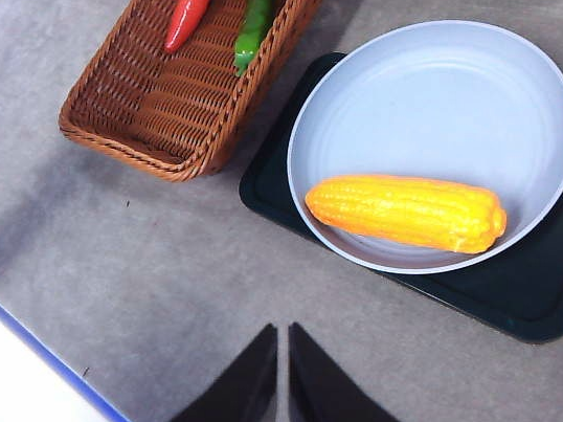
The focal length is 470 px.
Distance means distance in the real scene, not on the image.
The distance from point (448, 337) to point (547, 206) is 101 millimetres.
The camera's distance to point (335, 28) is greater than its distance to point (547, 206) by 161 millimetres.
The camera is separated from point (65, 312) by 439 millimetres.
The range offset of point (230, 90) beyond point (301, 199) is 90 millimetres.
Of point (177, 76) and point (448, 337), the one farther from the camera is point (177, 76).
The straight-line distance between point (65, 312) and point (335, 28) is 365 millimetres.
